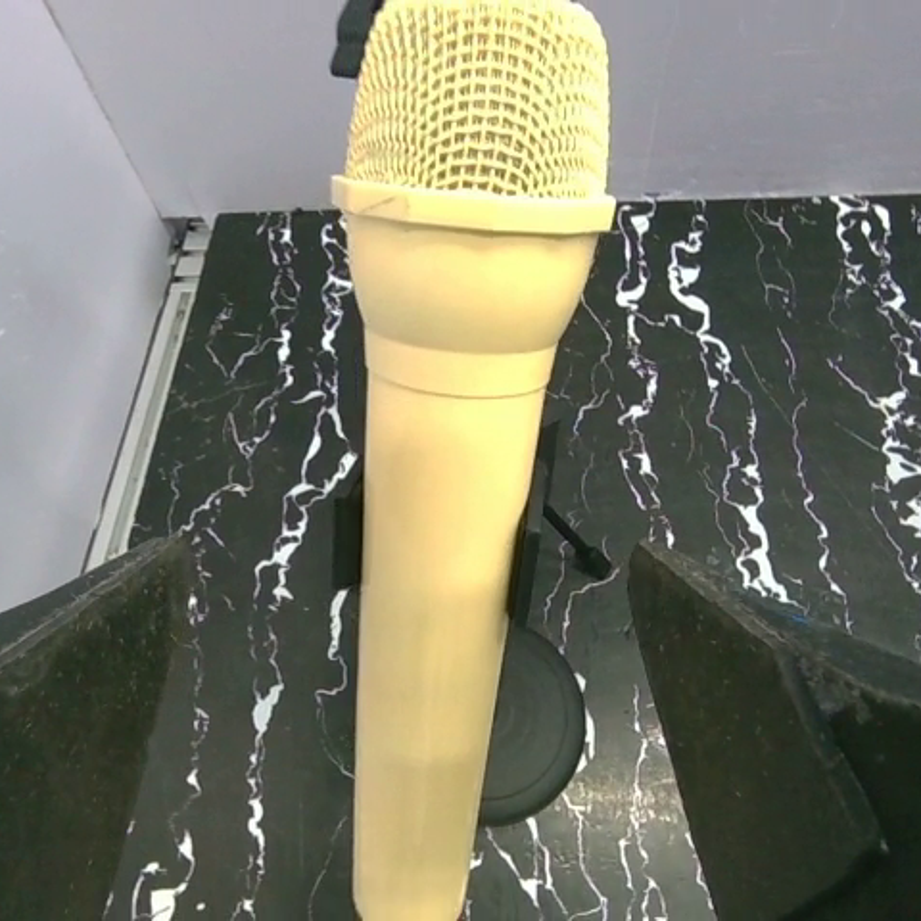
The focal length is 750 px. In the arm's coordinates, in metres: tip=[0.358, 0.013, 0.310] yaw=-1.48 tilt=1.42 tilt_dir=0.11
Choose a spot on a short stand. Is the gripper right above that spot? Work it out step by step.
Short stand: at (536, 747)
Where the gripper would land: (409, 562)
Offset right in the picture: about 0.040 m
Offset up in the picture: about 0.018 m (as if seen from straight overhead; perspective puts the point's pixel below the landing spot)
Picture right, in the arm's axes = (cos(yaw), sin(yaw)) = (cos(-1.48), sin(-1.48)) = (0.091, -0.996)
Picture up, in the arm's axes = (-sin(yaw), cos(yaw)) = (0.996, 0.091)
Move = offset right * picture right + offset up * picture up = 0.040 * (0.091, -0.996) + 0.018 * (0.996, 0.091) = (0.022, -0.038) m
New position = tip + move = (0.358, 0.013) + (0.022, -0.038) = (0.380, -0.025) m
Distance to move = sqrt(0.022^2 + (-0.038)^2) = 0.044 m
Lined up (within 0.02 m)? 0.044 >= 0.02, so no
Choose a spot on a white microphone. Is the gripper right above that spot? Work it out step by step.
White microphone: at (472, 196)
Where the gripper would land: (409, 562)
Offset right in the picture: about 0.015 m
Offset up in the picture: about 0.036 m
Picture right, in the arm's axes = (cos(yaw), sin(yaw)) = (cos(-1.48), sin(-1.48)) = (0.091, -0.996)
Picture up, in the arm's axes = (-sin(yaw), cos(yaw)) = (0.996, 0.091)
Move = offset right * picture right + offset up * picture up = 0.015 * (0.091, -0.996) + 0.036 * (0.996, 0.091) = (0.037, -0.012) m
New position = tip + move = (0.358, 0.013) + (0.037, -0.012) = (0.395, 0.001) m
Distance to move = sqrt(0.037^2 + (-0.012)^2) = 0.039 m
Lined up (within 0.02 m)? 0.039 >= 0.02, so no
